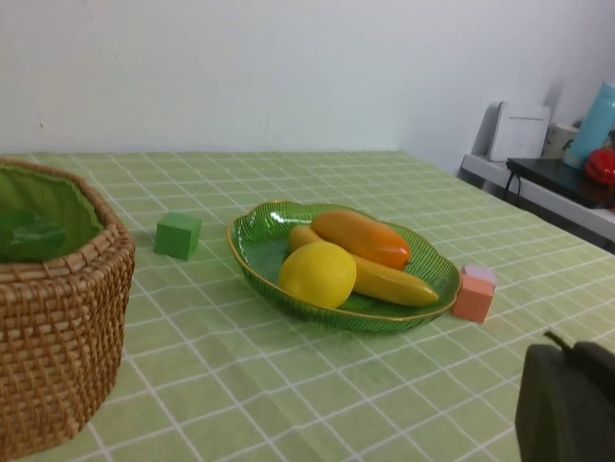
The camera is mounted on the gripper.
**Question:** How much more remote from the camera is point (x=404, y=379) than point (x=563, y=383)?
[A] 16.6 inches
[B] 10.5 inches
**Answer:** A

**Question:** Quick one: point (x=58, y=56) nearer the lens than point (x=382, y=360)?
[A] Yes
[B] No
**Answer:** B

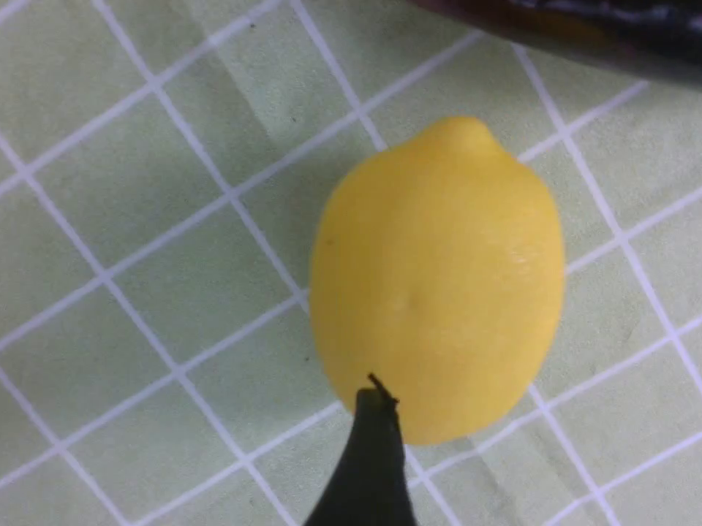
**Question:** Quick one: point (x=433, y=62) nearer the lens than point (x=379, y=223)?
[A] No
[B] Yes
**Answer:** A

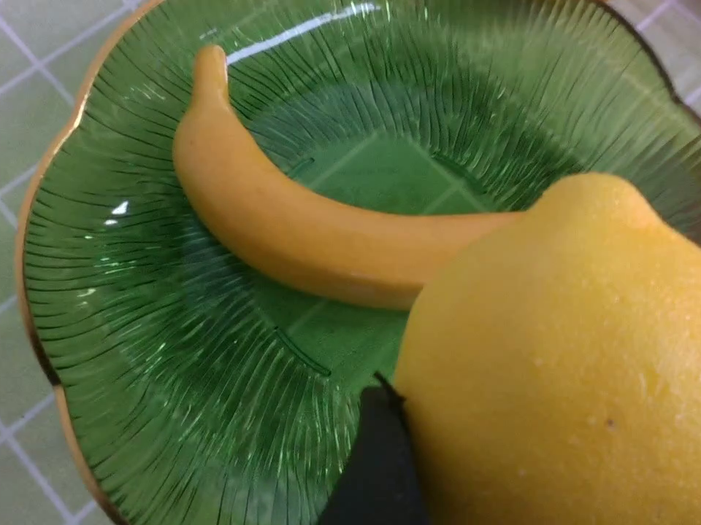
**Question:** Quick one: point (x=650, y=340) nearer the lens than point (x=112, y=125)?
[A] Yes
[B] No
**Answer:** A

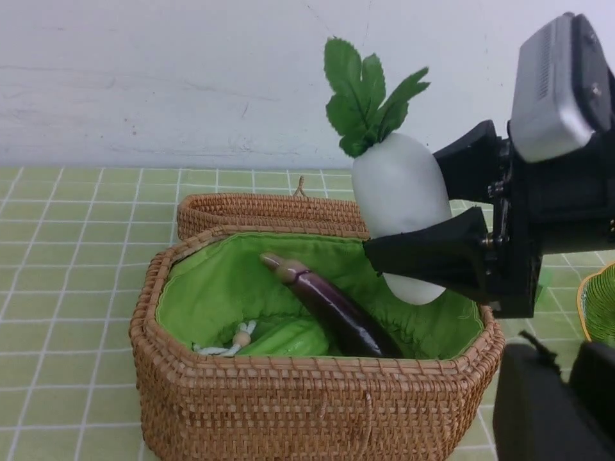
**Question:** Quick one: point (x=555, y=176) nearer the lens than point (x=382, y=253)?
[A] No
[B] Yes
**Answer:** B

